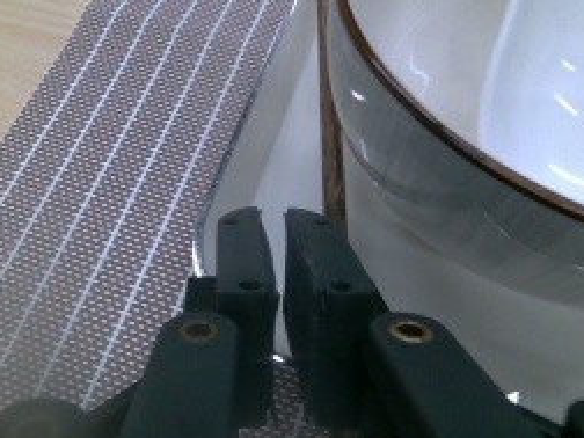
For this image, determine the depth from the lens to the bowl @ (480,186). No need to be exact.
3 inches

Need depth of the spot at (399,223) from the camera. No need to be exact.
6 inches

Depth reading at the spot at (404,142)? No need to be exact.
3 inches

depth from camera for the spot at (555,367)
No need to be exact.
5 inches

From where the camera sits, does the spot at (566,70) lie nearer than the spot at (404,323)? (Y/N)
N

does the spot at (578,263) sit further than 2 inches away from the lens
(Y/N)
Y

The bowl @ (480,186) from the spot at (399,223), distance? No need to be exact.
3 inches

